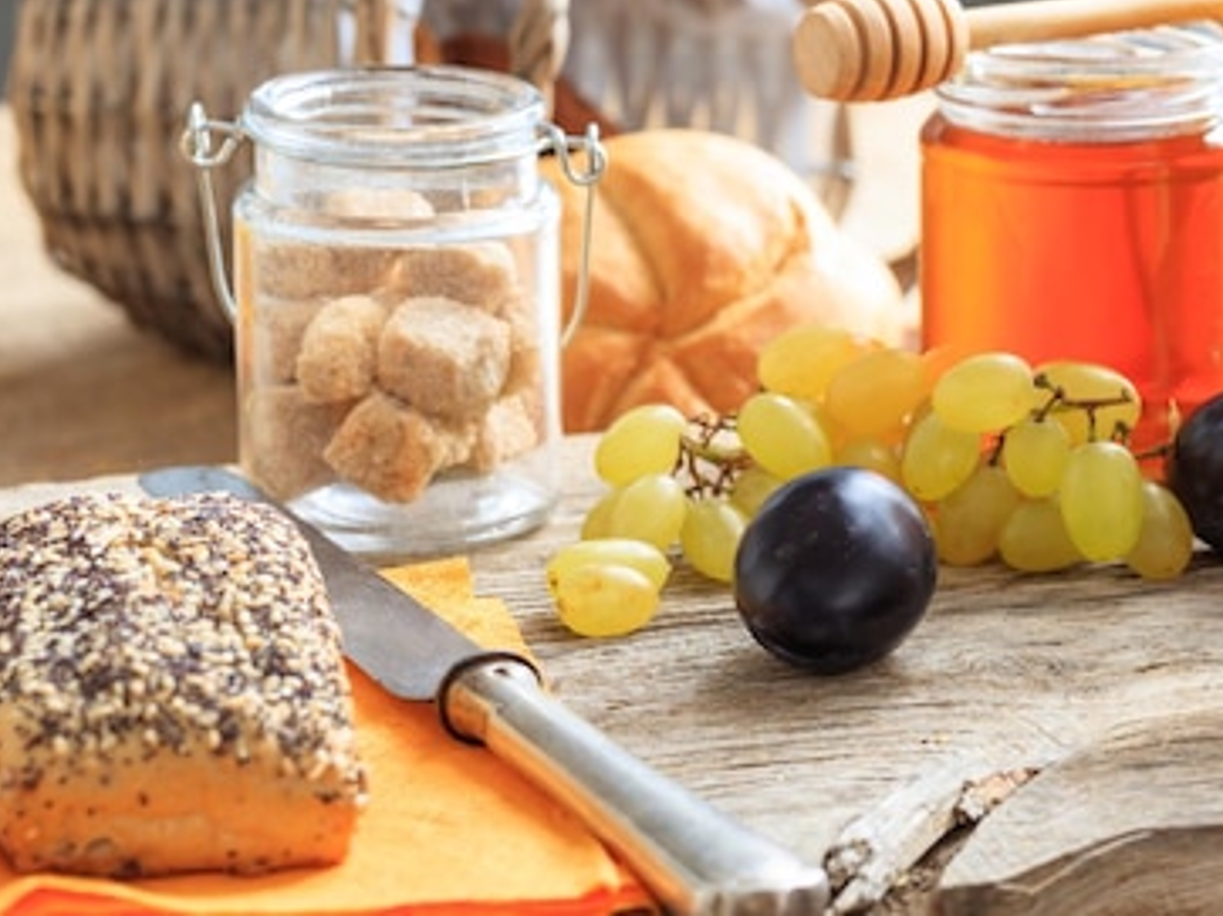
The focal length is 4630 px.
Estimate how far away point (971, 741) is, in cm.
89.6
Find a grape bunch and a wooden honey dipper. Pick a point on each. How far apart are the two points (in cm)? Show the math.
Grape bunch: pixel (893, 427), depth ≈ 102.0 cm
Wooden honey dipper: pixel (947, 32), depth ≈ 101.3 cm
Difference across the image ≈ 8.7 cm
Depth difference = 102.0 − 101.3 = 0.7 cm
Total distance = √(difference across the image² + depth difference²) = √(8.7² + 0.7²) = 8.7 cm
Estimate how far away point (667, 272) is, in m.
1.165
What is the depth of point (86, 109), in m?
1.306
